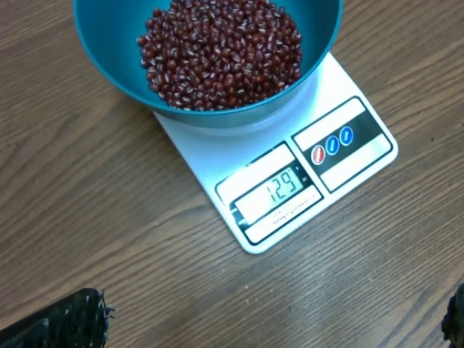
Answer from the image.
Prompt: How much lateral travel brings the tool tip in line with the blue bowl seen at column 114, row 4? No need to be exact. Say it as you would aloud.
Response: left: twelve centimetres

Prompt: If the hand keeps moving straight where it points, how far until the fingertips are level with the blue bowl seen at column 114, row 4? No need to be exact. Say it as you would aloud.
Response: twenty-one centimetres

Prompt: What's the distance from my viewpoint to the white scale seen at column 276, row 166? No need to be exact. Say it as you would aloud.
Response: twenty-eight centimetres

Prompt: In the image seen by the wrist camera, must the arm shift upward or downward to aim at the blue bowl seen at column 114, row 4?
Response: up

